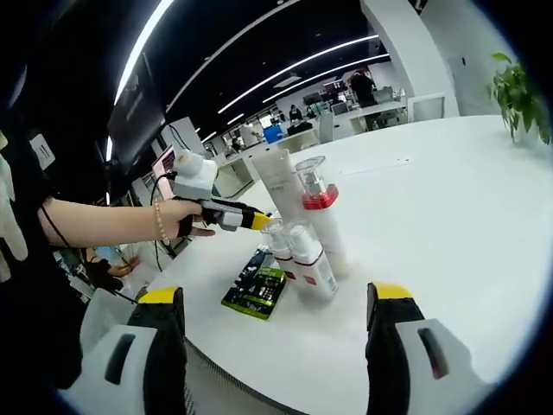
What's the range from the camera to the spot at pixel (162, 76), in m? 2.14 m
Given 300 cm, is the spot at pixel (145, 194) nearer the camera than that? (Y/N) N
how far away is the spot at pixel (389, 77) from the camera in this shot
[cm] 362 cm
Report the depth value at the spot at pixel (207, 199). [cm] 28 cm
